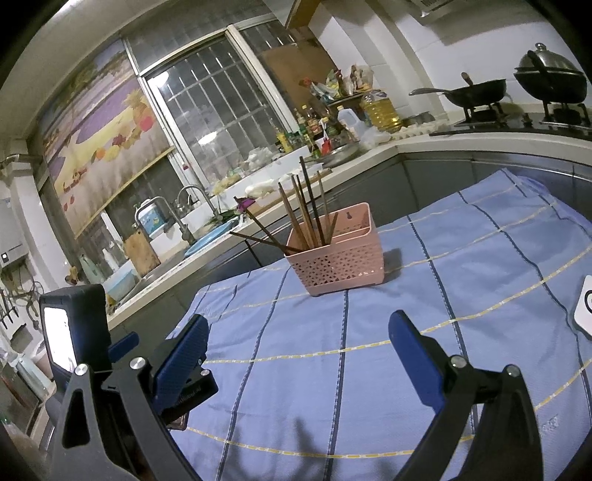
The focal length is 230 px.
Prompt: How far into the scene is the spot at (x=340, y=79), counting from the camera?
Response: 103 centimeters

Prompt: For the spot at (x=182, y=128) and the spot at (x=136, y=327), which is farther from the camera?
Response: the spot at (x=182, y=128)

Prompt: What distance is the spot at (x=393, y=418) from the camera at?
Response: 19 centimeters

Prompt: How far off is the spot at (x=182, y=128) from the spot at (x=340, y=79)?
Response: 107 centimeters

